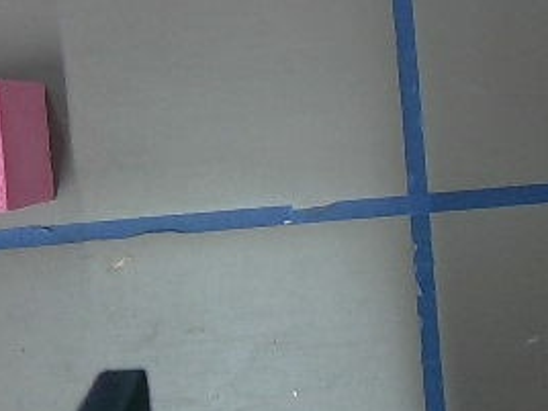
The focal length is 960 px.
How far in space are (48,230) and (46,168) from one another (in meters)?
0.03

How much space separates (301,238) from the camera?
485 millimetres

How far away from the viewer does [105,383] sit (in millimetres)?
142

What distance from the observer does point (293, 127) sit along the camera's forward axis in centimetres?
47.9

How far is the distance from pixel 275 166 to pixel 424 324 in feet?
0.36

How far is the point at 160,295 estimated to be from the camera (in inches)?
19.60

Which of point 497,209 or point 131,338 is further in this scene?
point 131,338

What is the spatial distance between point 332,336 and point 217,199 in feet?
0.30

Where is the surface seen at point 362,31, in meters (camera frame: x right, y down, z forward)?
(0.044, -0.086, 0.468)

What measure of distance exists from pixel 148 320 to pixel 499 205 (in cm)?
18.8

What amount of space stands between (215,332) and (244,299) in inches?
0.89

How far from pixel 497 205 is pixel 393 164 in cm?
5.6

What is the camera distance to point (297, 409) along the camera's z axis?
49.5 cm

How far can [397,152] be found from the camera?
47.3 cm

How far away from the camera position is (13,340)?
1.675ft

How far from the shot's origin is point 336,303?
1.595ft

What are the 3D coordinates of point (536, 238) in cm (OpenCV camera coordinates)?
(13.1, 1.7, 46.9)

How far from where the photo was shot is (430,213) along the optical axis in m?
0.47

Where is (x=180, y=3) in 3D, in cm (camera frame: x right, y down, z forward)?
(-4.6, -10.1, 47.8)

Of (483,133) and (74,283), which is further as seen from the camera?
(74,283)

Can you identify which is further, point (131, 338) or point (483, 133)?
point (131, 338)
